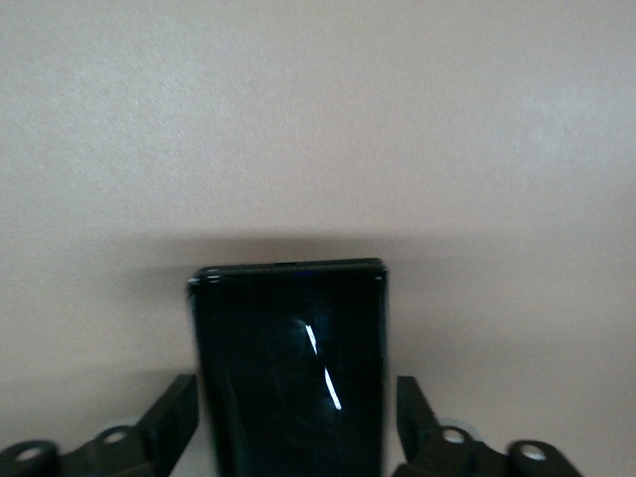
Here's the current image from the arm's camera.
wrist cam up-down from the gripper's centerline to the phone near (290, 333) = up 1.4 in
